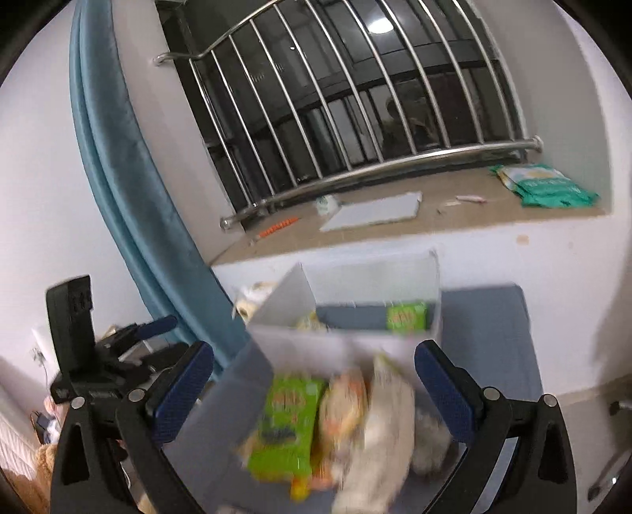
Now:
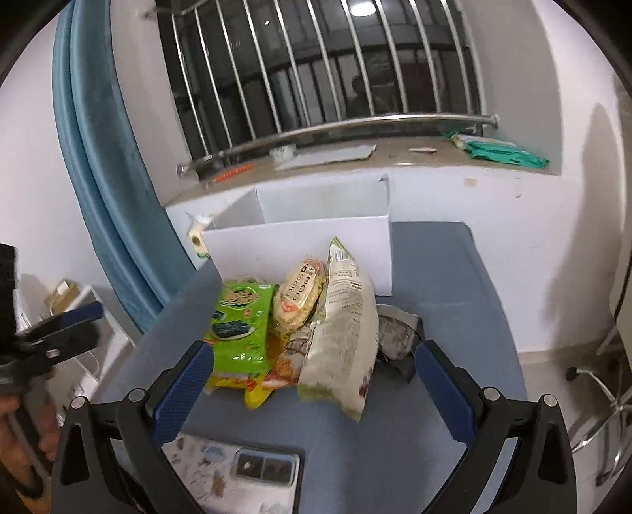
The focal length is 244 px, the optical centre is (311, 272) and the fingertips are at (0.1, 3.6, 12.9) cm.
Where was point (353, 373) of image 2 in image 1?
[383, 498]
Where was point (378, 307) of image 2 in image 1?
[416, 427]
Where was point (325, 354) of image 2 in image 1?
[359, 485]
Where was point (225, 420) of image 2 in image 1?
[270, 504]
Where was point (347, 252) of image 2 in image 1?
[393, 367]
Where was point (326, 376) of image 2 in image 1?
[359, 503]
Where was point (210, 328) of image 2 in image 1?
[260, 435]
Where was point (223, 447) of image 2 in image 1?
out of view
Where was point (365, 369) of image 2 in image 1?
[395, 490]
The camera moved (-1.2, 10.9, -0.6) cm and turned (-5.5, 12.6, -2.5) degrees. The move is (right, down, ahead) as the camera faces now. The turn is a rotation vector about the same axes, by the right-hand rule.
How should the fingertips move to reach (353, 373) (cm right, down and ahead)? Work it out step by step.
Match in image 1: (383, 498)
Lens distortion: too large to triangulate
Estimated depth ≈ 16.4 cm
Right of the camera ≈ 3.0 cm
Down from the camera ≈ 7.3 cm
Offset = (right, down, depth) − fingertips = (3.0, 7.3, 16.4) − (0.1, 3.6, 12.9) = (2.9, 3.7, 3.5) cm
Between the fingers? no
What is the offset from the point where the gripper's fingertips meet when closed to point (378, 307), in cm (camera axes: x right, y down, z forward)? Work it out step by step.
Match in image 1: (416, 427)
Lens distortion: too large to triangulate
Estimated depth ≈ 25.1 cm
Right of the camera ≈ 7.2 cm
Down from the camera ≈ 3.7 cm
Offset = (right, down, depth) − fingertips = (7.2, 3.7, 25.1) − (0.1, 3.6, 12.9) = (7.1, 0.1, 12.2) cm
Between the fingers? no
